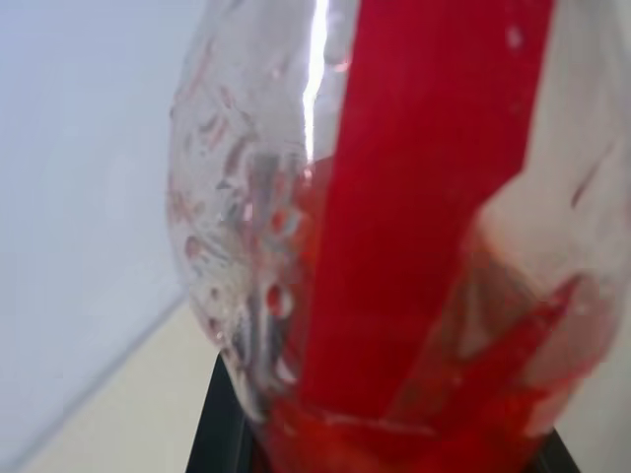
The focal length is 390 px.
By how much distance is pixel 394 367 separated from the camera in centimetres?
10.3

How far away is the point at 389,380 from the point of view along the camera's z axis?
0.10m

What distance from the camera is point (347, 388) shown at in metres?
0.08

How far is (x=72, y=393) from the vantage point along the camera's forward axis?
0.46 metres

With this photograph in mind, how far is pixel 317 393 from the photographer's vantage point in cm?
7.3
